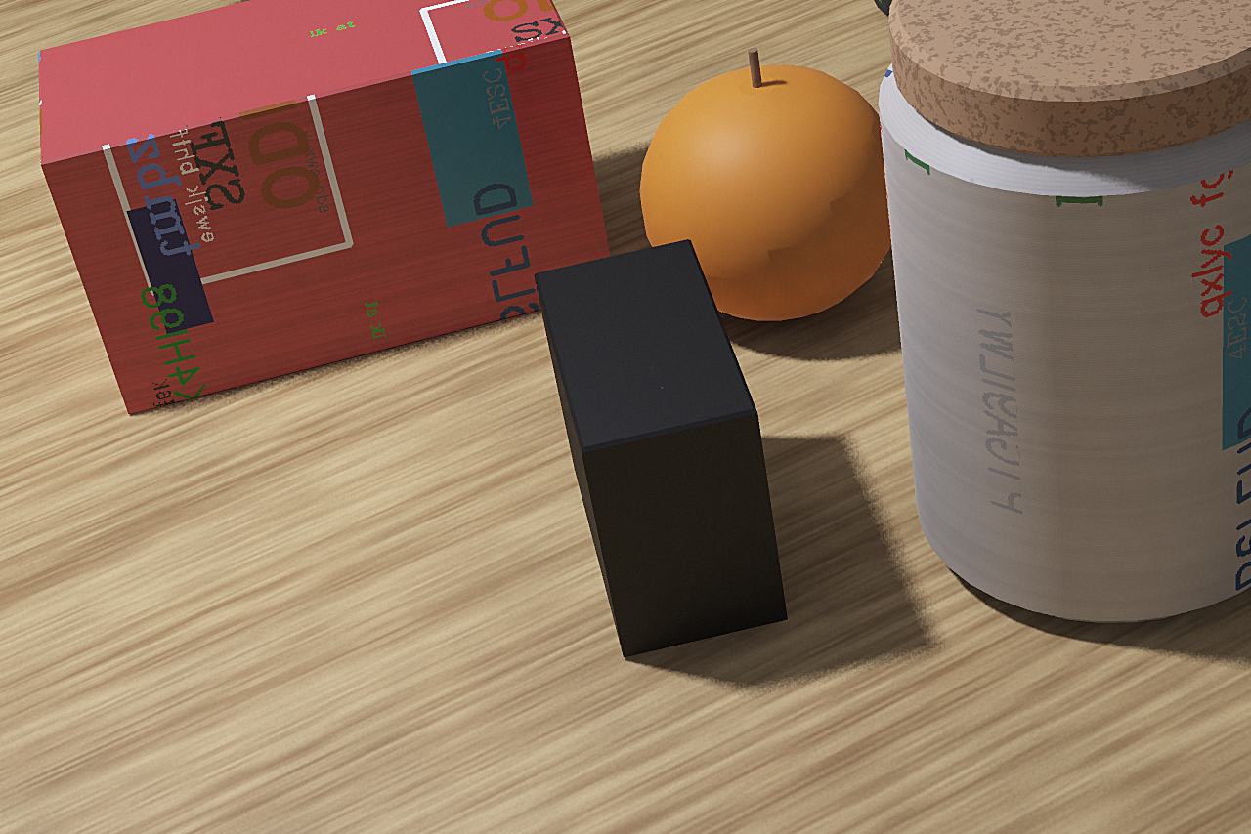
From the camera, how far is the box at column 314, row 181?
Options: 57.7 centimetres | 109.9 centimetres
Answer: 57.7 centimetres
which one is more distant the spot at column 1006, row 137 or the spot at column 405, row 153
Options: the spot at column 1006, row 137 | the spot at column 405, row 153
Answer: the spot at column 405, row 153
Find the distance between the spot at column 782, row 138 and the camera.
Options: 117.8 centimetres | 55.3 centimetres | 26.0 centimetres | 12.2 centimetres
Answer: 55.3 centimetres
Estimate the distance from the camera to the spot at column 597, row 300.
Options: 105.2 centimetres | 219.0 centimetres | 50.5 centimetres
Answer: 50.5 centimetres
If you measured from the camera, would the spot at column 1004, row 493 or the spot at column 484, row 196 be closer?
Options: the spot at column 1004, row 493 | the spot at column 484, row 196
Answer: the spot at column 1004, row 493
Estimate how far from the lens the spot at column 1227, row 64 is.
Options: 40.4 centimetres | 72.2 centimetres | 12.7 centimetres | 22.6 centimetres
Answer: 40.4 centimetres
